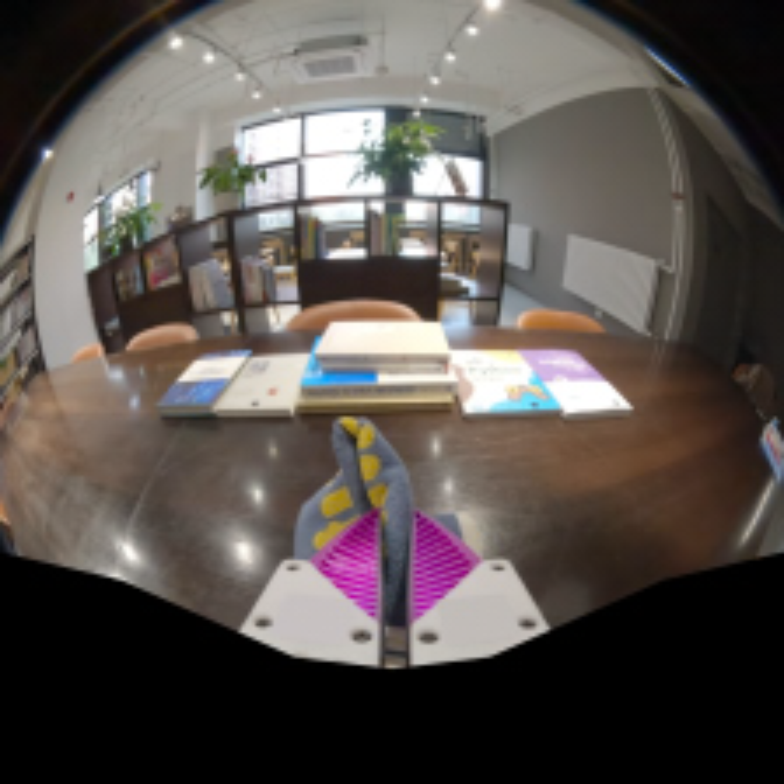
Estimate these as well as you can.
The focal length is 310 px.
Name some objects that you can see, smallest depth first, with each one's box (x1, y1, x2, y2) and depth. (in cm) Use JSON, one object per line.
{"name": "blue book", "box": [301, 336, 458, 396], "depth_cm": 49.4}
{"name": "beige book", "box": [298, 392, 455, 416], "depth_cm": 49.7}
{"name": "white book", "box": [315, 322, 452, 374], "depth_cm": 52.1}
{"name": "blue book", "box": [158, 350, 252, 416], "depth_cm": 52.3}
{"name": "purple book", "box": [522, 350, 634, 420], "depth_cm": 52.5}
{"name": "white book", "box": [214, 354, 308, 416], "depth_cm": 54.3}
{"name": "orange chair", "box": [126, 322, 200, 354], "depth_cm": 85.6}
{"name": "orange chair", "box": [287, 301, 420, 332], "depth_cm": 87.0}
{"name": "orange chair", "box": [518, 308, 606, 332], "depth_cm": 89.9}
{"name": "green potted plant", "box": [346, 119, 444, 196], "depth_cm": 119.1}
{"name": "green potted plant", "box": [200, 147, 266, 196], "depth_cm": 133.1}
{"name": "dark wooden bookshelf", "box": [88, 196, 508, 354], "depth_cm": 148.9}
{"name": "white radiator", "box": [564, 234, 658, 332], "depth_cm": 210.7}

